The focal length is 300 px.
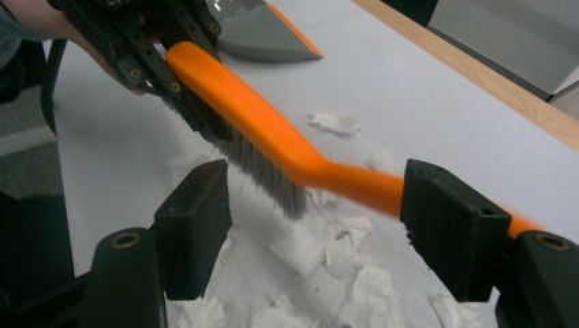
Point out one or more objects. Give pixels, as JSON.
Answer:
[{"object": "brush handle", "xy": [355, 185]}]

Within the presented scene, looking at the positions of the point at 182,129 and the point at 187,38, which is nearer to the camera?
the point at 187,38

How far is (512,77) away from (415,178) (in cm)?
181.3

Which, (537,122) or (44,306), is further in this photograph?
(537,122)

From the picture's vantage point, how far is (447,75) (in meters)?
0.415

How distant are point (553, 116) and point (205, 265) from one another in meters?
0.511

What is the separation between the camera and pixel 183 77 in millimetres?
171

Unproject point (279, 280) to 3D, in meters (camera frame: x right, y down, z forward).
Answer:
(-0.007, 0.088, 0.224)

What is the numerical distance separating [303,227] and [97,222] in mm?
173

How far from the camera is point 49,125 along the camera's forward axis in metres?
0.312

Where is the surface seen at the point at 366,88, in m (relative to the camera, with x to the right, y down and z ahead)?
(0.102, -0.099, 0.385)

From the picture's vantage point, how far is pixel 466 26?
157.2cm

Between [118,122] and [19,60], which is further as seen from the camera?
[19,60]

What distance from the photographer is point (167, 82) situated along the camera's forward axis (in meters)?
0.171

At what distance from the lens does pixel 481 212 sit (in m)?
0.068

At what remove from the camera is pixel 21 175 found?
105.7 centimetres

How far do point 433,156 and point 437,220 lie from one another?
26.1 cm

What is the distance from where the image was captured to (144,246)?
6.4 centimetres
